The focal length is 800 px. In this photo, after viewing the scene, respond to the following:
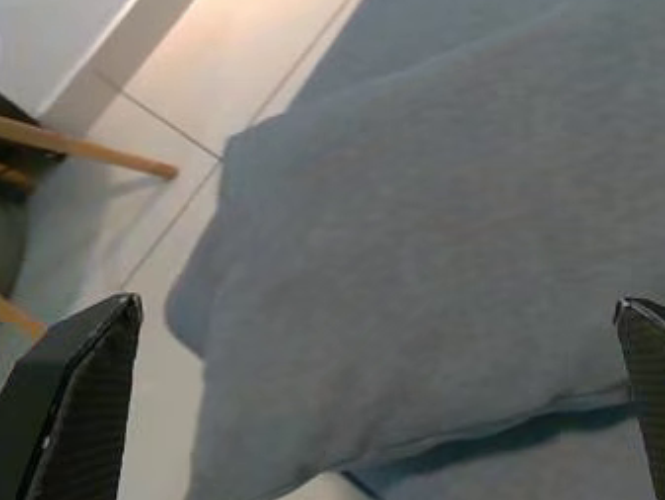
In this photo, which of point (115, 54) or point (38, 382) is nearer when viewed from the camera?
point (38, 382)

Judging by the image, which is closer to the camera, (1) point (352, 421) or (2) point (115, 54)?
(1) point (352, 421)

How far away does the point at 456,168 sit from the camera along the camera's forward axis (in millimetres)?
392

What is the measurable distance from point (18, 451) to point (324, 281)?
0.337m

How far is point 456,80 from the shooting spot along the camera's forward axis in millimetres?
430

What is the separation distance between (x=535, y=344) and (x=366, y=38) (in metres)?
0.389

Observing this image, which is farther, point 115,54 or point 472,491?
point 115,54

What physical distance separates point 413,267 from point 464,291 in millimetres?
28

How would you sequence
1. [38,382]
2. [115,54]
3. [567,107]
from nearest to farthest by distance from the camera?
[38,382] → [567,107] → [115,54]

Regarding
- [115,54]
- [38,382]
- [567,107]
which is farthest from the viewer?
[115,54]

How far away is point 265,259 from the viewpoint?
44.7cm

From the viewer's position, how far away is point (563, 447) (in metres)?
0.436

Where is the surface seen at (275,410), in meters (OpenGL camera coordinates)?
(-0.030, -0.082, -0.415)

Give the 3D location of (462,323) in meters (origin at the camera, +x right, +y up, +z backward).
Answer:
(0.059, -0.033, -0.371)

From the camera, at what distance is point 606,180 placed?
356 mm

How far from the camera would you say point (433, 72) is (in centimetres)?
45.1

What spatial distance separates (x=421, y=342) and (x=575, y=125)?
125mm

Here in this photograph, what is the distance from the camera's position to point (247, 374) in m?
0.430

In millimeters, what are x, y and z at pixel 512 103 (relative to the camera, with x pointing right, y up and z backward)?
(90, 74, -401)

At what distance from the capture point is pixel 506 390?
0.368m

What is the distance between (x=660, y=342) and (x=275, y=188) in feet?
1.235

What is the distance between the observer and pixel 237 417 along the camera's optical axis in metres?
0.428
